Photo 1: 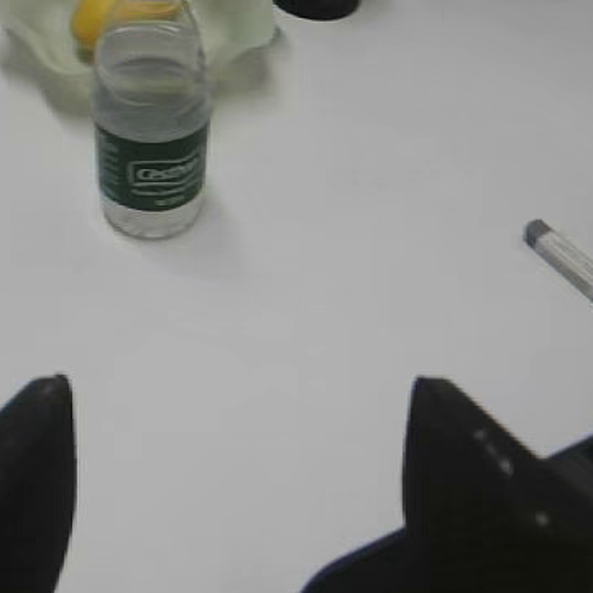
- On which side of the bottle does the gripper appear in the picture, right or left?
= right
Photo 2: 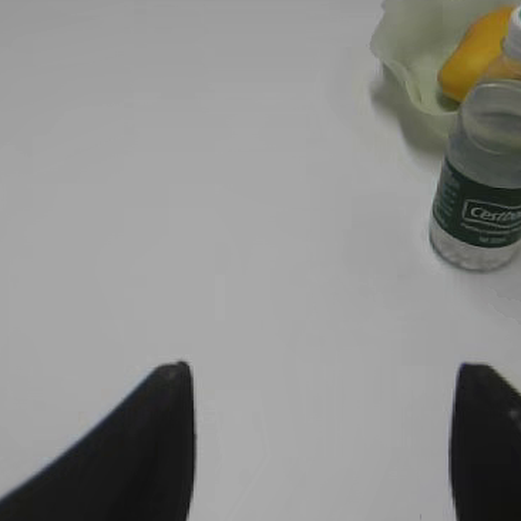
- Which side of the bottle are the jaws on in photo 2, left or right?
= left
